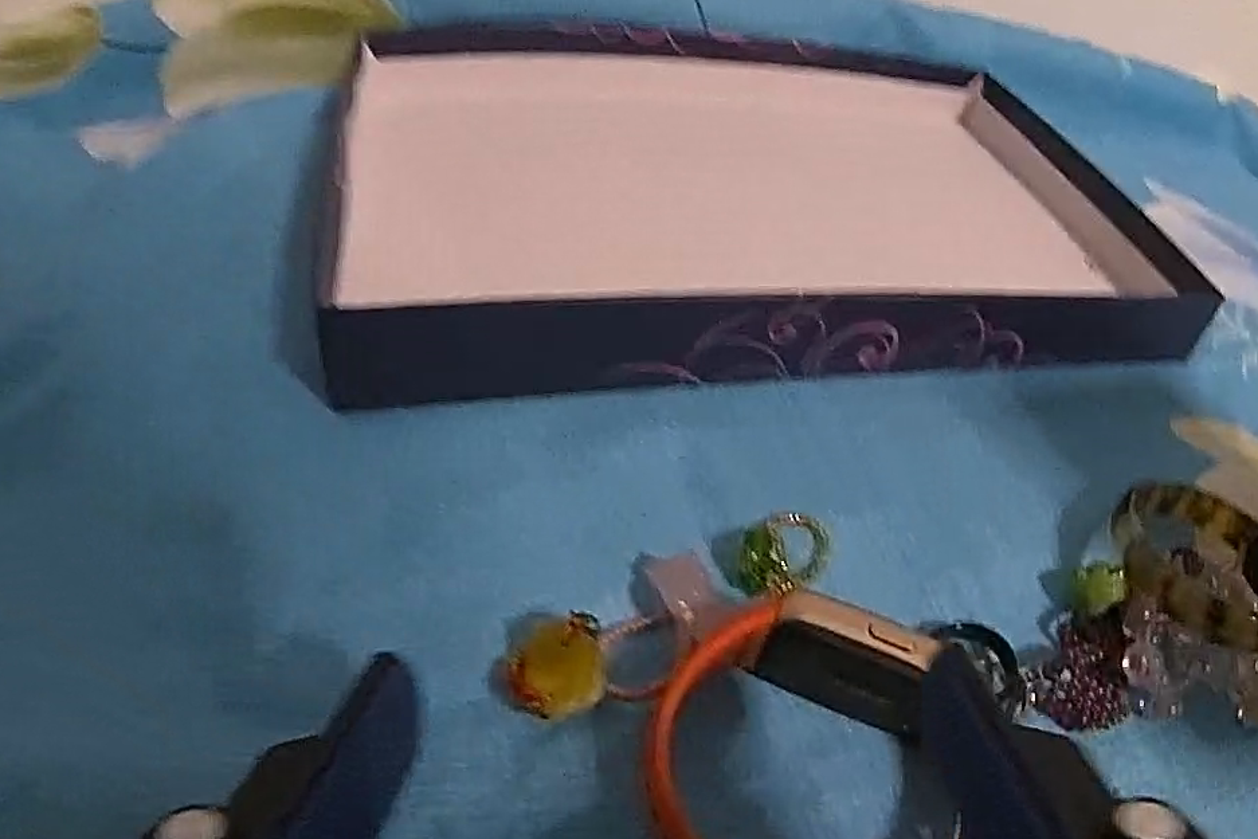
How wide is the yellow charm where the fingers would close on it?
~2cm
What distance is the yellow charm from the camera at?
~15cm
